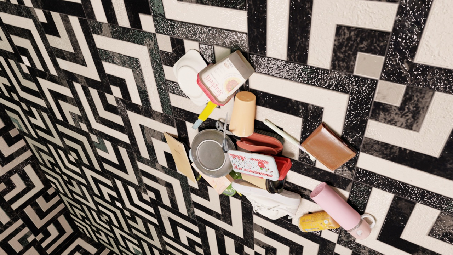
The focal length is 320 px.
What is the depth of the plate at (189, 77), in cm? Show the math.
Endpoints: (184, 54), (206, 104)
Real size ≈ 17.2 cm
Size in pixels = √((206 − 184)² + (104 − 54)²) = 55 px
Depth = focal length × real size ÷ size in pixels = 320 × 17.2 ÷ 55 = 100.1 cm
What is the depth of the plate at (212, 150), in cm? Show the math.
Endpoints: (211, 129), (211, 177)
Real size ≈ 16.9 cm
Size in pixels = 177 − 129 = 48 px
Depth = focal length × real size ÷ size in pixels = 320 × 16.9 ÷ 48 = 112.7 cm
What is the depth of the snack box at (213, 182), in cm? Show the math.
Endpoints: (192, 163), (221, 193)
Real size ≈ 15.5 cm
Size in pixels = √((221 − 192)² + (193 − 163)²) = 42 px
Depth = focal length × real size ÷ size in pixels = 320 × 15.5 ÷ 42 = 118.1 cm
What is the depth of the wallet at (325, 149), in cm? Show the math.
Endpoints: (311, 133), (345, 163)
Real size ≈ 12.4 cm
Size in pixels = √((345 − 311)² + (163 − 133)²) = 45 px
Depth = focal length × real size ÷ size in pixels = 320 × 12.4 ÷ 45 = 88.2 cm
